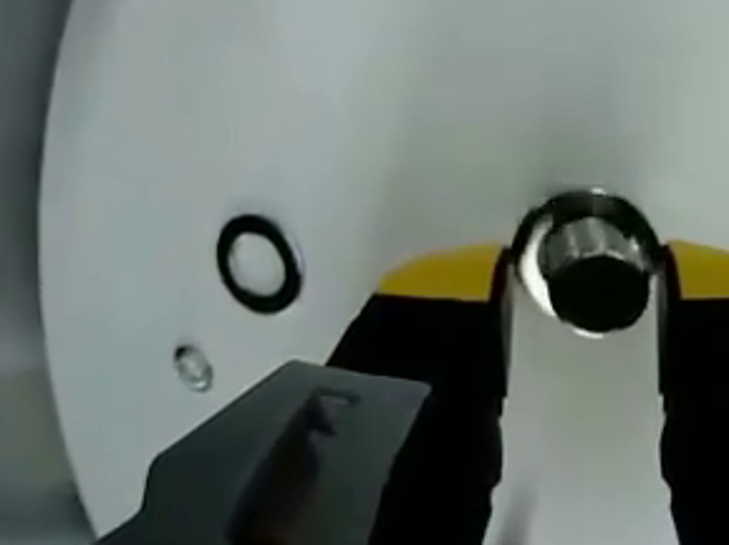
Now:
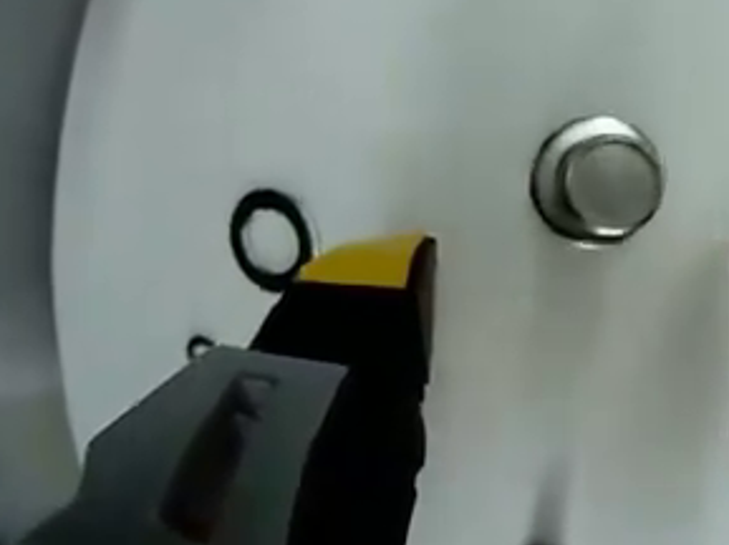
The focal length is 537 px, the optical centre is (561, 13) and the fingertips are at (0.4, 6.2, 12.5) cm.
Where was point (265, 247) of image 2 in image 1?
[252, 270]
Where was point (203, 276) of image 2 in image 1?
[191, 295]
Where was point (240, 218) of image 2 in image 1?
[226, 242]
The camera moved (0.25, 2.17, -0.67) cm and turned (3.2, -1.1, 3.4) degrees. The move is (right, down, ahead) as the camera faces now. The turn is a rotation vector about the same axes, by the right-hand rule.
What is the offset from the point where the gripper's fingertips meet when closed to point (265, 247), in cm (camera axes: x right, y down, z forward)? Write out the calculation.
Same point in image 1: (252, 270)
Lens distortion: too large to triangulate
Estimated depth ≈ 14.9 cm
Right of the camera ≈ -10.0 cm
Down from the camera ≈ 7.9 cm
From the fingertips = (right, down, depth) - fingertips = (-10.0, 7.9, 14.9) - (0.4, 6.2, 12.5) = (-10.4, 1.7, 2.4) cm
Would the fingertips close on that exact spot? no
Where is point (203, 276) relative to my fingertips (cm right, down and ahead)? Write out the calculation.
Same point in image 1: (191, 295)
Lens distortion: too large to triangulate
Estimated depth ≈ 14.5 cm
Right of the camera ≈ -13.0 cm
Down from the camera ≈ 9.5 cm
From the fingertips = (right, down, depth) - fingertips = (-13.0, 9.5, 14.5) - (0.4, 6.2, 12.5) = (-13.4, 3.3, 2.0) cm
Would the fingertips close on that exact spot? no
